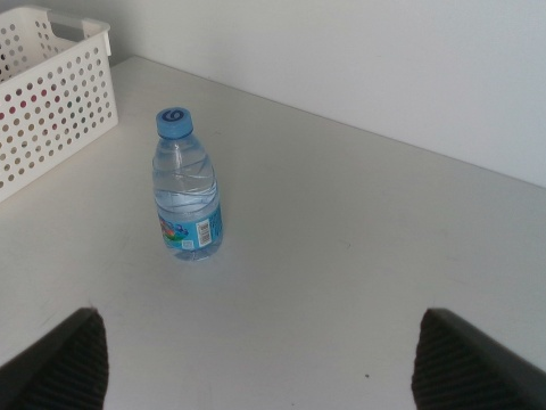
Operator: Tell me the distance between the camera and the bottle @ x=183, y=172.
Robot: 18.4 inches
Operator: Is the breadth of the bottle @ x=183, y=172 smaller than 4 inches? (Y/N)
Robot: Y
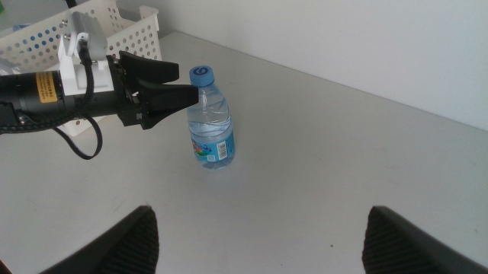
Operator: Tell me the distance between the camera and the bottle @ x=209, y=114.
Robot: 18.4 inches
